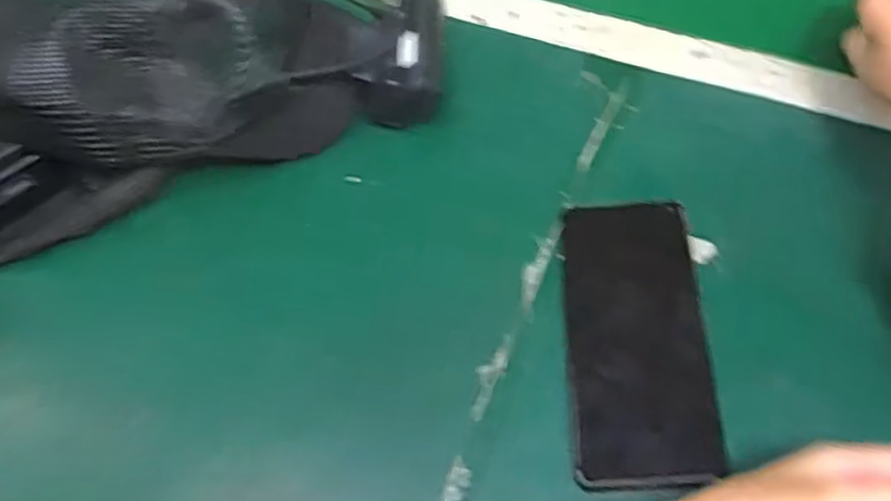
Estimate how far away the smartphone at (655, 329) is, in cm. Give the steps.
Edge pixels: (633, 203), (653, 490)
Physical size across the line of sight ~ 15.2 cm
Size in pixels = sqrt((653 - 633)**2 + (490 - 203)**2) = 288 px
Focal length ~ 740 px
Distance = focal length * physical size / size in pixels = 740 * 15.2 / 288 = 39.1 cm
